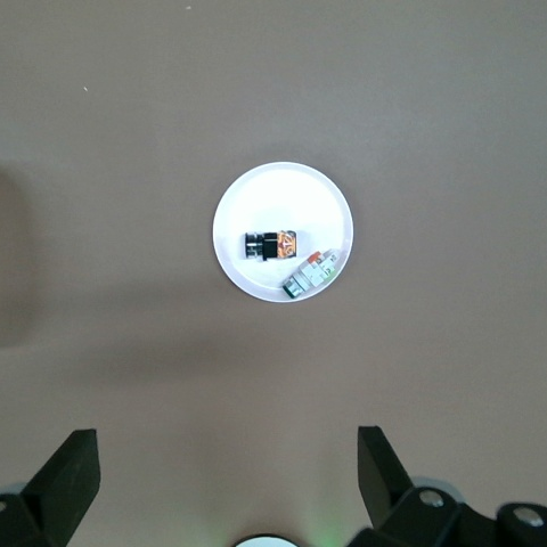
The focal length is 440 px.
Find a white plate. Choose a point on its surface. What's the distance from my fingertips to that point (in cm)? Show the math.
Where the fingertips would meet: at (227, 435), depth ≈ 16.4 cm
White plate: at (278, 196), depth ≈ 58.7 cm
Forward = object depth - fingertip depth = 58.7 - 16.4 = 42.3 cm
Right of the fingertips ≈ 4.0 cm
Down from the fingertips ≈ -16.4 cm
Total distance = sqrt(forward^2 + right^2 + down^2) = sqrt(42.3^2 + 4.0^2 + (-16.4)^2) = 45.5 cm
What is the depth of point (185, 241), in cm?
60.1
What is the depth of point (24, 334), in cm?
62.4
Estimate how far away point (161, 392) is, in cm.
63.5
